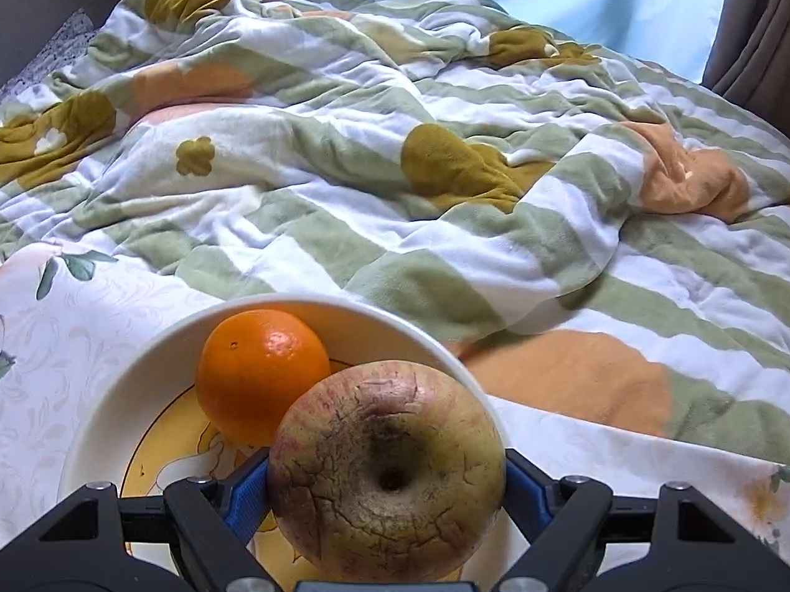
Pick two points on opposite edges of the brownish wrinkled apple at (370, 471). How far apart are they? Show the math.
Physical size ≈ 6.0 cm
Endpoints: (268, 471), (504, 471)
Size in pixels = 504 − 268 = 236 px
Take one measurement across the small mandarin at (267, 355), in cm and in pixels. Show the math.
Physical size ≈ 5.6 cm
Endpoints: (211, 422), (299, 319)
Size in pixels = √((299 − 211)² + (422 − 319)²) = 135 px
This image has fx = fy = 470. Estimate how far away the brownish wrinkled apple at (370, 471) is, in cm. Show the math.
Distance = focal length × physical size / size in pixels = 470 × 6.0 / 236 = 11.9 cm
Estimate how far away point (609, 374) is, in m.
0.367
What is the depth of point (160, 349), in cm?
20.1
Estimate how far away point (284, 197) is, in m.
0.559
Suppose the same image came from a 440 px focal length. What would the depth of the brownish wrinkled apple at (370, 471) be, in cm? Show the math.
Distance = focal length × physical size / size in pixels = 440 × 6.0 / 236 = 11.2 cm
